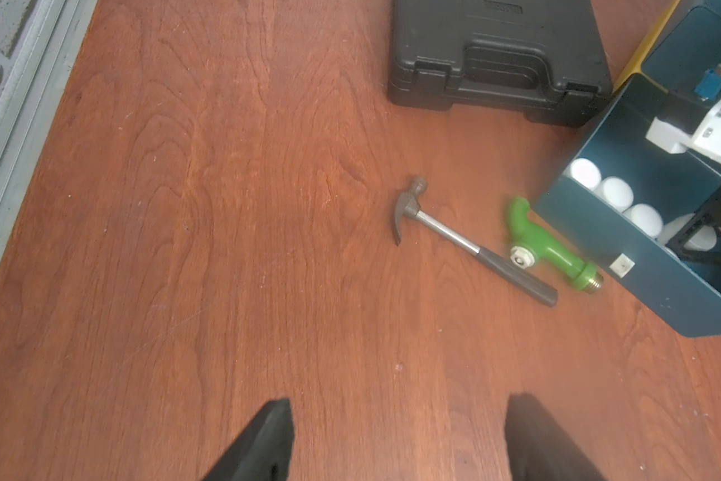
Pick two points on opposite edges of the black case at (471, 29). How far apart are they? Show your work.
True size ≈ 22.2 cm
Edge pixels: (392, 20), (601, 46)
Size in pixels = √((601 - 392)² + (46 - 20)²) = 211 px
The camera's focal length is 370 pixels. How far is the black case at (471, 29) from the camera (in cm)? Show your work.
Depth = focal length × true size / size in pixels = 370 × 22.2 / 211 = 38.9 cm
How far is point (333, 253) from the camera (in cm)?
33.9
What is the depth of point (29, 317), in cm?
28.7
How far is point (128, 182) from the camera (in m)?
0.340
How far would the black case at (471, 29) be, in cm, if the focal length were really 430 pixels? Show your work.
Depth = focal length × true size / size in pixels = 430 × 22.2 / 211 = 45.2 cm
